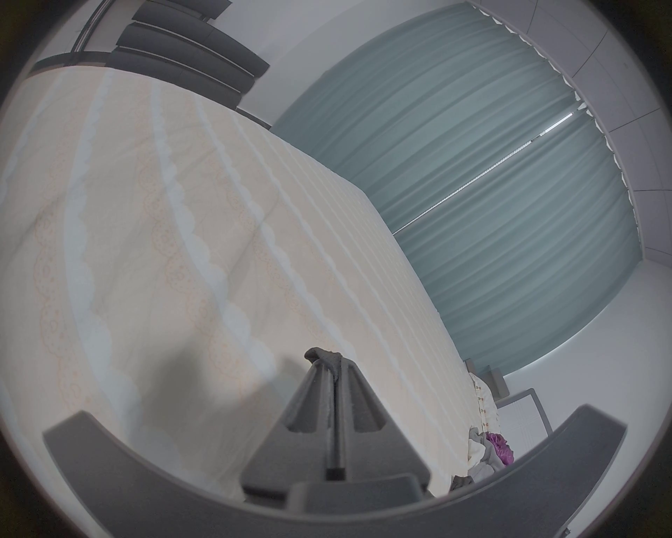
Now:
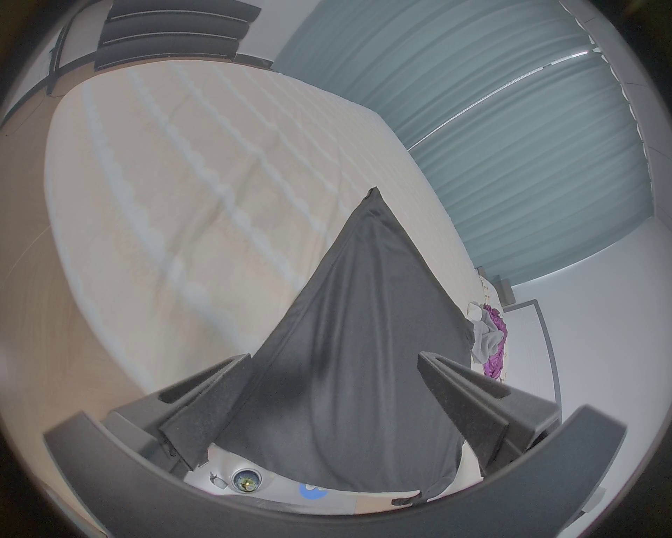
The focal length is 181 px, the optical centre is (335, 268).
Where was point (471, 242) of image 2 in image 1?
[460, 334]
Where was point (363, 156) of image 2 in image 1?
[324, 247]
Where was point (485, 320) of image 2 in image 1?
[488, 458]
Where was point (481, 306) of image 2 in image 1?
[483, 438]
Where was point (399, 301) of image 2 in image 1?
out of view
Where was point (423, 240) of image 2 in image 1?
[419, 397]
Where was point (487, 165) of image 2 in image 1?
[478, 249]
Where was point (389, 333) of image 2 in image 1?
out of view
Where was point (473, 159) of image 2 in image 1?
[464, 243]
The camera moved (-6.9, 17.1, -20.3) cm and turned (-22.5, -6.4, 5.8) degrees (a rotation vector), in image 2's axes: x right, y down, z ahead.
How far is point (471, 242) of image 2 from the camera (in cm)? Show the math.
In image 1: (460, 334)
Lens distortion: too large to triangulate
Depth by eye ≈ 145.7 cm
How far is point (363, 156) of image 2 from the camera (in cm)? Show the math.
In image 1: (324, 247)
Lens distortion: too large to triangulate
Depth by eye ≈ 42.6 cm
